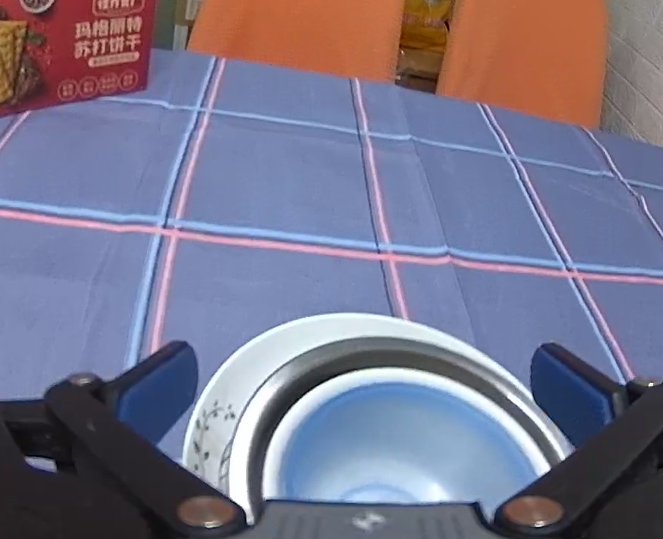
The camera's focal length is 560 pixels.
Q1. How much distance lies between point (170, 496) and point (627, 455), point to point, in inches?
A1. 2.5

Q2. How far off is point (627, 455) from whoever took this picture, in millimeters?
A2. 70

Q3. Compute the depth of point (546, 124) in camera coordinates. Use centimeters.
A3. 62.3

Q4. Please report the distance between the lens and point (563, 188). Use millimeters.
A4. 511

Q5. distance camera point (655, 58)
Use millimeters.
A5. 1031

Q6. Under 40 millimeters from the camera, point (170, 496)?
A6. No

